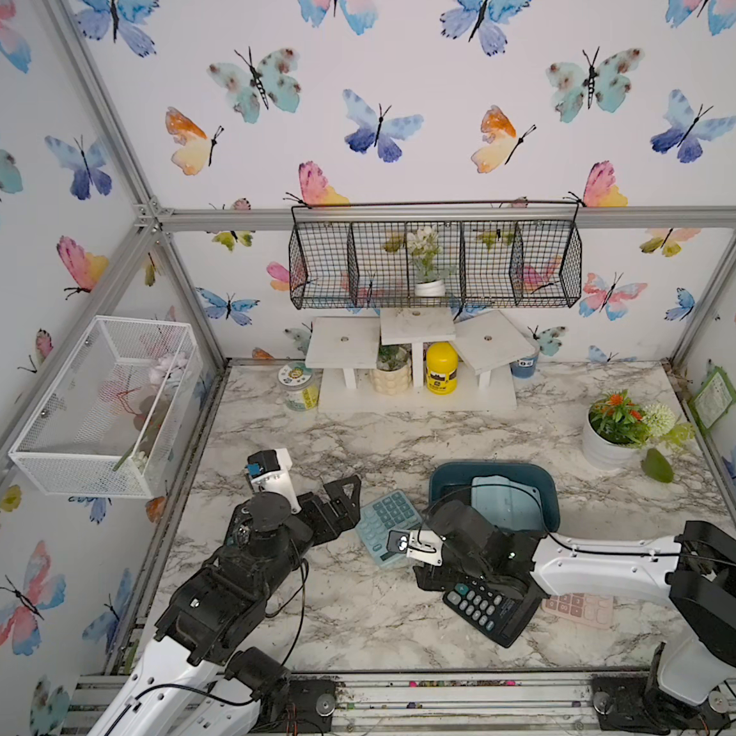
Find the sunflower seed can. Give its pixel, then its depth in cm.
(302, 384), 108.0 cm
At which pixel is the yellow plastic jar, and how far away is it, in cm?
(441, 357), 107.7 cm
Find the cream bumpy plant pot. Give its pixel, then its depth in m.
(393, 369), 1.130 m
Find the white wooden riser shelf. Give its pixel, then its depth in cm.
(433, 361), 108.7 cm
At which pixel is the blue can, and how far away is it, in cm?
(524, 368), 117.4 cm
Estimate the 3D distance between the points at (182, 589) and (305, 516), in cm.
16.1
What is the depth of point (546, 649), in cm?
81.2
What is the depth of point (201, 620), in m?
0.49
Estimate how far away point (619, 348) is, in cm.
122.9
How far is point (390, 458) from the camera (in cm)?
105.1
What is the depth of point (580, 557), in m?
0.56
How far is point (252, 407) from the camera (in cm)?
115.1
